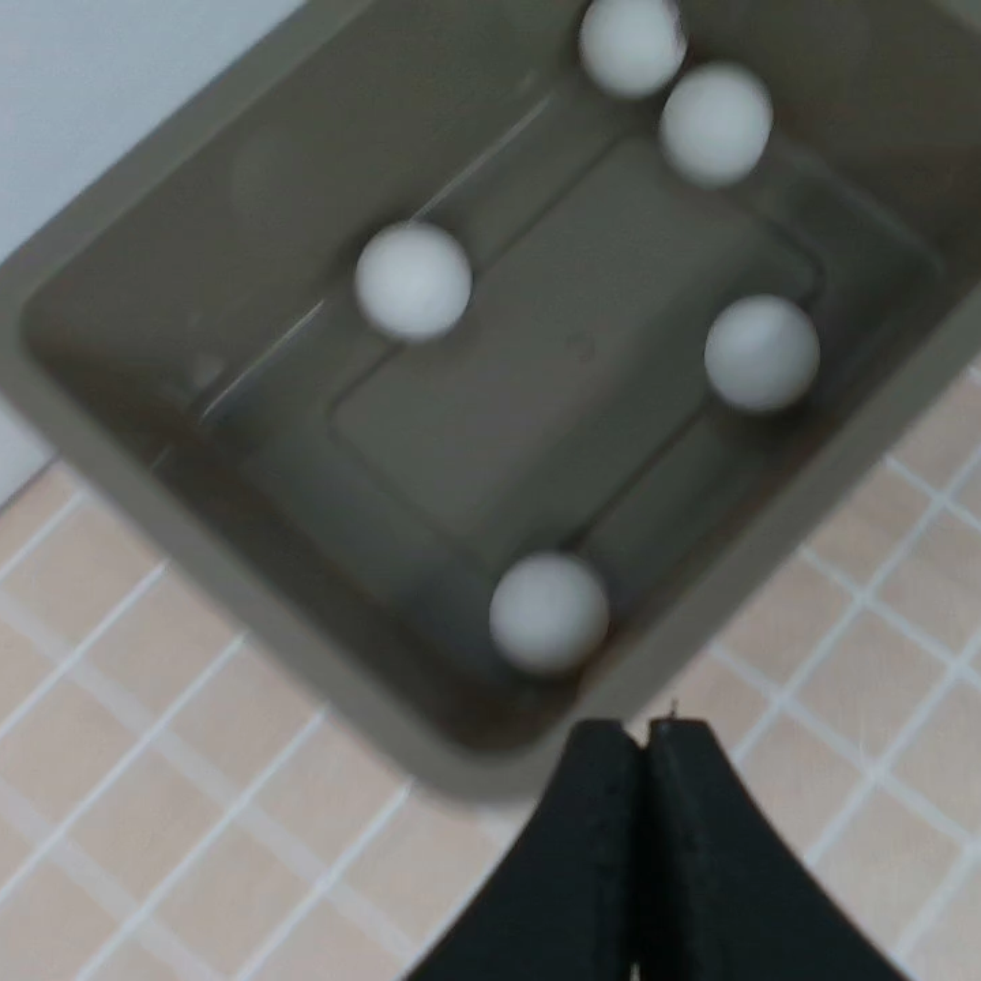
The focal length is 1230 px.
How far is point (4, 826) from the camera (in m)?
0.41
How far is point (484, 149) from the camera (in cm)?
47.7
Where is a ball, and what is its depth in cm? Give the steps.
Position in the image: (410, 274)
Opposite edges: (412, 222), (412, 341)
Apparent size = 341 − 222 = 119 px
True size ≈ 4.1 cm
Distance = focal length × true size / apparent size = 1230 × 4.1 / 119 = 42.4 cm
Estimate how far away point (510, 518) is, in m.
0.44
